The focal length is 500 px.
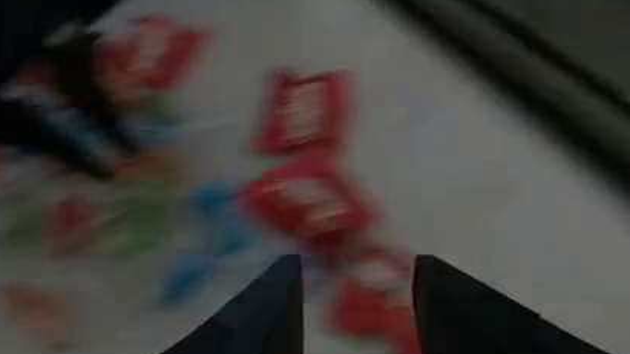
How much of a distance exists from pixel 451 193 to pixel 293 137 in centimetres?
12.2

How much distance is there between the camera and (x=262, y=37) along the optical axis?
463mm

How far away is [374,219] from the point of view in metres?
0.34

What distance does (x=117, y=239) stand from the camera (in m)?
0.34

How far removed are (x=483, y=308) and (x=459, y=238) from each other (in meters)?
0.26

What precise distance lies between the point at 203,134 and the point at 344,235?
151mm

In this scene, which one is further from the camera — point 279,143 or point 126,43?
point 126,43

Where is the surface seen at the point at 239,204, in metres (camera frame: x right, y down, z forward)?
(-0.052, 0.019, 0.347)

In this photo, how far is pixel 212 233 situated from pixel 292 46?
200 mm

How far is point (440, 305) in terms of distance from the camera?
0.286 feet

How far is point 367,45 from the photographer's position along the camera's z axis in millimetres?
449

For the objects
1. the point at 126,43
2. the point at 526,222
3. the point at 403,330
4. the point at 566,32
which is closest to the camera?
the point at 403,330

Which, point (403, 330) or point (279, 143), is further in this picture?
point (279, 143)

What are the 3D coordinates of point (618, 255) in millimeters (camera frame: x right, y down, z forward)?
(194, 50, 316)

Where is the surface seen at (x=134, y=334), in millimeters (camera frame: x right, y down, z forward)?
(-110, 96, 300)

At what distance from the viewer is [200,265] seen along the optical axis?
32.5 centimetres

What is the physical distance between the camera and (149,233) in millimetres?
342

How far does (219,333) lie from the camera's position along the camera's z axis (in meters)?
0.07

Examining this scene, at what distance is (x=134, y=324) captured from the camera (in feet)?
1.00

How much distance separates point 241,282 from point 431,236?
0.13 metres

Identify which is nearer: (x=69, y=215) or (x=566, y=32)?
(x=69, y=215)

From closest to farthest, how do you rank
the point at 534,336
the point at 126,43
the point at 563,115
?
the point at 534,336 → the point at 563,115 → the point at 126,43

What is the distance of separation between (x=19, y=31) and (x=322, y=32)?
271 millimetres
